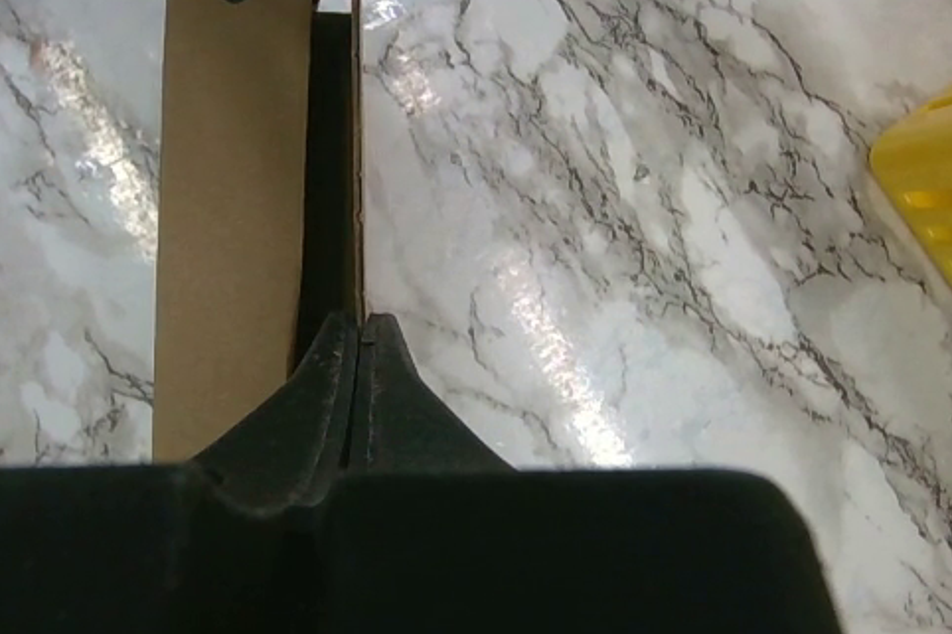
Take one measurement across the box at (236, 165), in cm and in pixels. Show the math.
Physical span ≈ 4.1 cm
Opposite edges: (161, 164), (360, 168)
Span in pixels = √((360 - 161)² + (168 - 164)²) = 199 px
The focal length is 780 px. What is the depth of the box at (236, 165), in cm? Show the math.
Depth = focal length × physical span / span in pixels = 780 × 4.1 / 199 = 16.1 cm
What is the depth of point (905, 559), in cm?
29.7
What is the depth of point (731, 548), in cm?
3.2
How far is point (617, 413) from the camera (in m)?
0.29
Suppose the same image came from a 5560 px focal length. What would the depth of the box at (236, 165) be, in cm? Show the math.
Depth = focal length × physical span / span in pixels = 5560 × 4.1 / 199 = 114.6 cm
